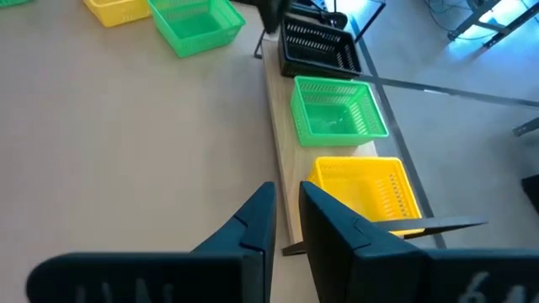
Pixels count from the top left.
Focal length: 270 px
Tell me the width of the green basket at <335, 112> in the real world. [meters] It measures about 0.152 meters.
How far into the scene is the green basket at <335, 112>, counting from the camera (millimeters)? I'd estimate 513 millimeters.
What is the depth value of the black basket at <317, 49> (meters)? Roughly 0.566 meters.
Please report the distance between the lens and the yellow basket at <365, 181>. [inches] Its depth is about 17.6 inches.
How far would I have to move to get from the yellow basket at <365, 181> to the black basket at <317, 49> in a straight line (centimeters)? Approximately 29.3 centimeters.
